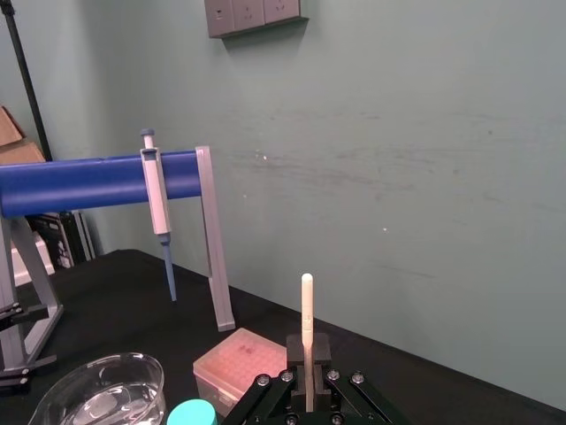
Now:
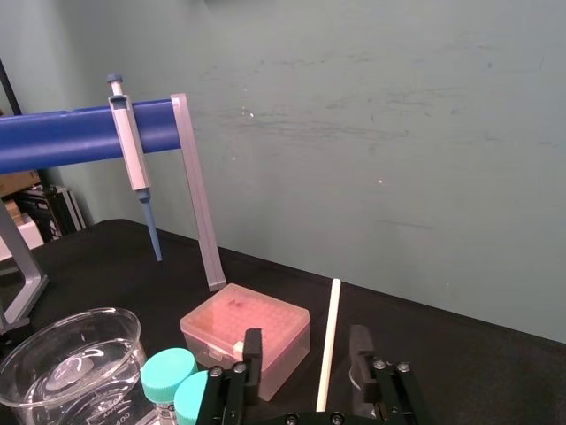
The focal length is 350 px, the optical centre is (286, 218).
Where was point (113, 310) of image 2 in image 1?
[141, 356]
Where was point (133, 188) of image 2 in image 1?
[156, 232]
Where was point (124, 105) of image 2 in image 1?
[154, 157]
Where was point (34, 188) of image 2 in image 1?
hidden
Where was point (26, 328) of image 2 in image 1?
[52, 364]
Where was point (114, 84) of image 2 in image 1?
[147, 138]
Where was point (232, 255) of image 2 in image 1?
[239, 294]
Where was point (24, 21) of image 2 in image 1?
[57, 55]
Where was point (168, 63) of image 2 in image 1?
[189, 103]
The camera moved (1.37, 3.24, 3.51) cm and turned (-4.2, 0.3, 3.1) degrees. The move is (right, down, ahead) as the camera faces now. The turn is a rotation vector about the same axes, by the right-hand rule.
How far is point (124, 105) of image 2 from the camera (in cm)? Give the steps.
Match in image 1: (154, 157)
Lens distortion: small
Corrected for the turn = (154, 157) rotated by (4.2, -0.3, -3.1) degrees = (146, 137)
Disparity in y = 137 - 105 = 32 px
Pixels from centre = 137 - 218 = -81 px
Depth = (focal length · move down - pixels from centre · move ahead) / disparity = (350 · 3.24 - (-81) · 3.51) / 32 = (1134 - (-284.31)) / 32 = 1418.31 / 32 = 44.3 cm
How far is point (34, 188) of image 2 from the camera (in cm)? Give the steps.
Match in image 1: hidden, so can't triangulate
Depth ≈ 156.4 cm
